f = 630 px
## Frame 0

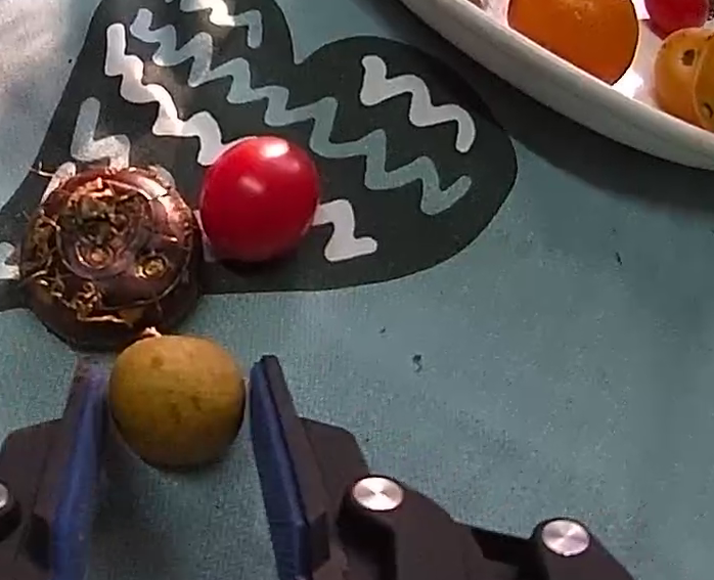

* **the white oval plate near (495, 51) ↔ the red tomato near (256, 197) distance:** 86 mm
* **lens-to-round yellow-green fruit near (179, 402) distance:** 110 mm
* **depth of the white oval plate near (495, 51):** 171 mm
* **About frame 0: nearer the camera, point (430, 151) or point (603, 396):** point (603, 396)
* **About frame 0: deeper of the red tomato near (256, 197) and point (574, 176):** point (574, 176)
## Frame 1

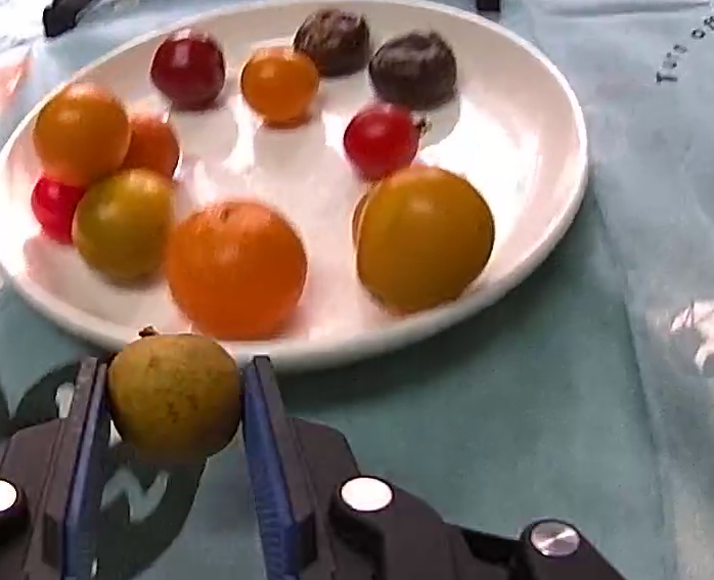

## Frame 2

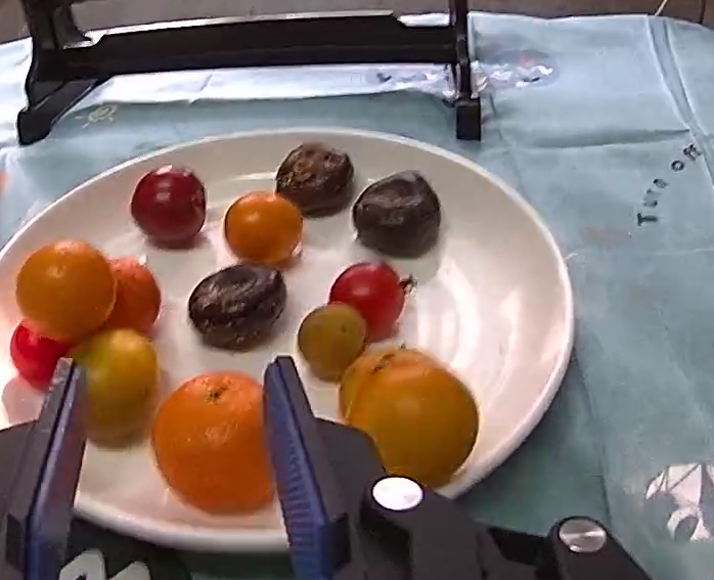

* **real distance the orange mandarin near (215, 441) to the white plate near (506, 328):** 135 mm
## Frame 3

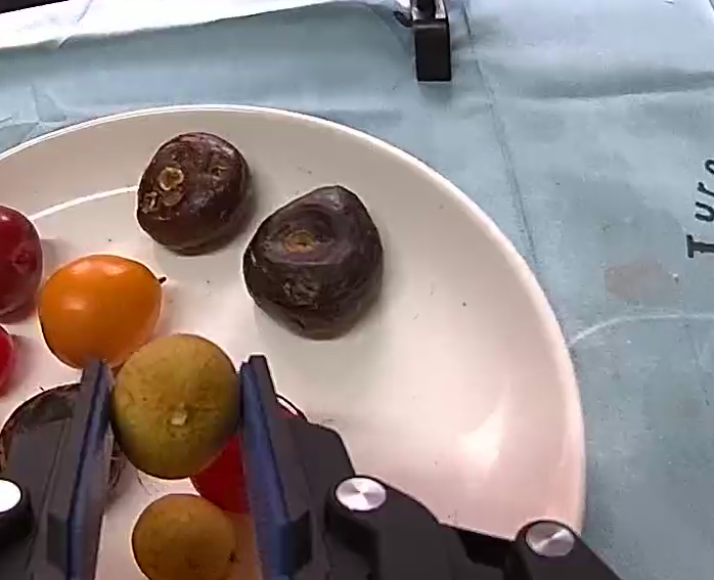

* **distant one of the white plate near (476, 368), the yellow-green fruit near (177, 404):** the white plate
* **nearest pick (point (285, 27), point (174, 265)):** point (174, 265)
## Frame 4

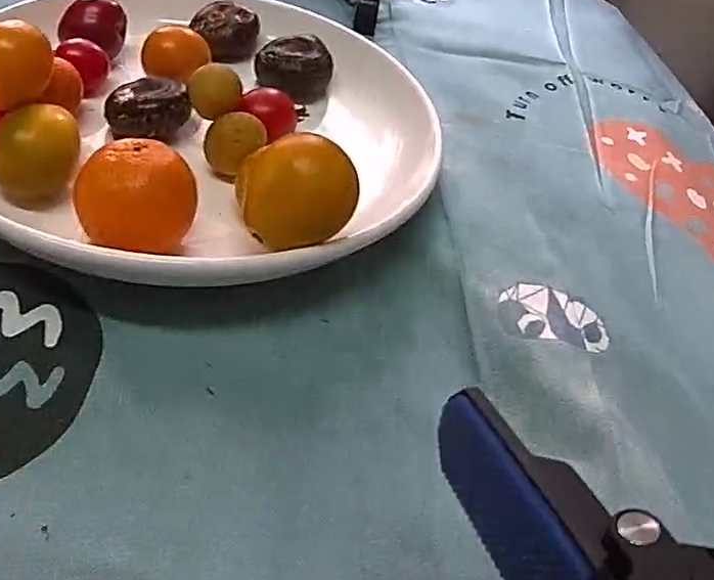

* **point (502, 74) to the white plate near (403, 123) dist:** 143 mm
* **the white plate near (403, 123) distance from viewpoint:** 317 mm
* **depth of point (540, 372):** 221 mm
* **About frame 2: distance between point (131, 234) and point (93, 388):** 135 mm
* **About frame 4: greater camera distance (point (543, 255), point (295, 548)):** point (543, 255)
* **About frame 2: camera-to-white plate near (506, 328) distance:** 263 mm
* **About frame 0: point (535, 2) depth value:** 180 mm
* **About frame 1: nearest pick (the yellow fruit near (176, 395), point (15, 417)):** the yellow fruit near (176, 395)
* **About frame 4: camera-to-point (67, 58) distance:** 276 mm
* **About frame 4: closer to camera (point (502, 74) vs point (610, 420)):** point (610, 420)
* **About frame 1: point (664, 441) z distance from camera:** 170 mm
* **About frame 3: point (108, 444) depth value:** 103 mm
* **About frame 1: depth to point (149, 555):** 162 mm
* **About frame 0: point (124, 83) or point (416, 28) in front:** point (124, 83)
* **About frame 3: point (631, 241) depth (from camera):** 207 mm
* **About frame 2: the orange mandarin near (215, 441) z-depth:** 183 mm
